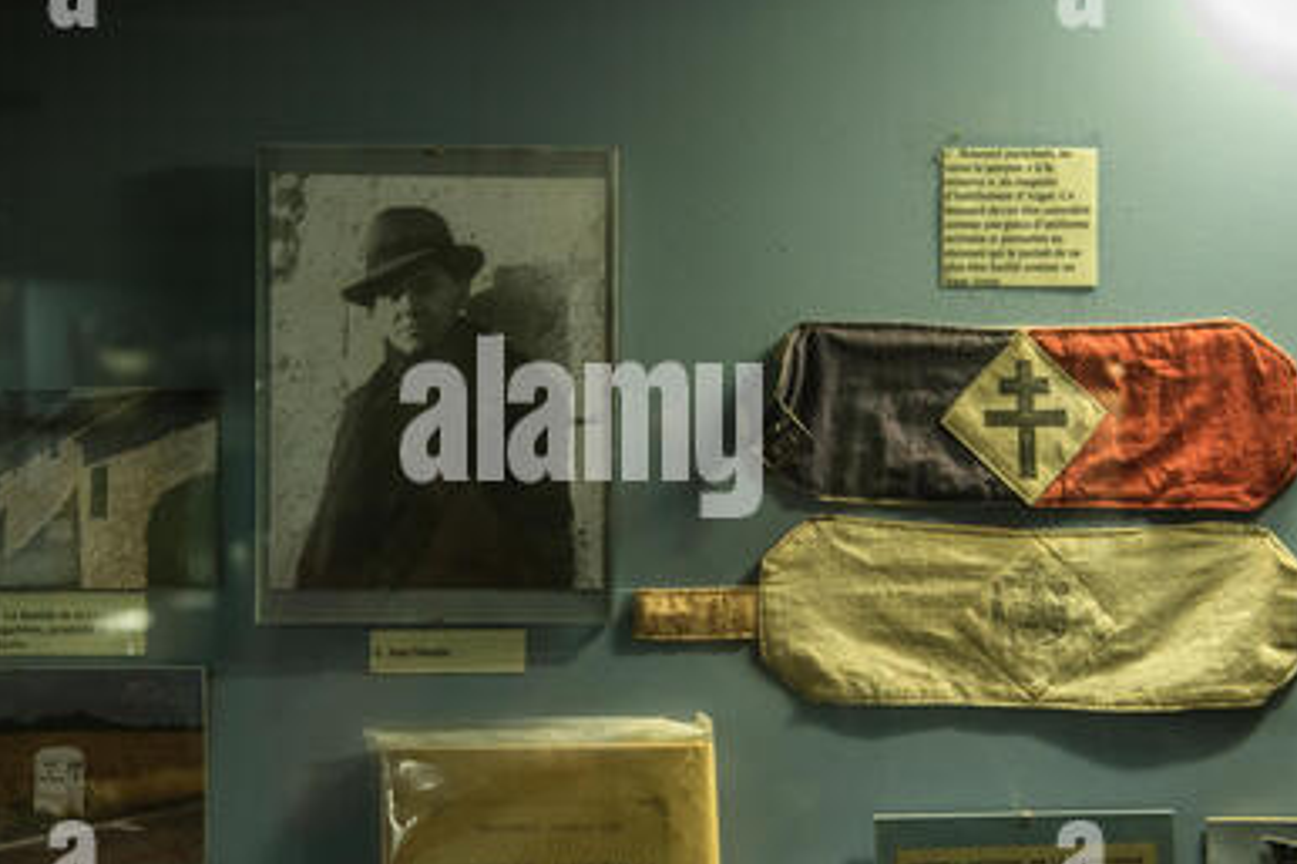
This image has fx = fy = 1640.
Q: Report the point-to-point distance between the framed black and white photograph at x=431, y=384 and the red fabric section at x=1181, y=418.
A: That's roughly 15.1 inches.
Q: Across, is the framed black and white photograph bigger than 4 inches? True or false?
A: True.
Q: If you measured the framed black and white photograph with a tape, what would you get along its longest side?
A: Best guess, 9.3 inches.
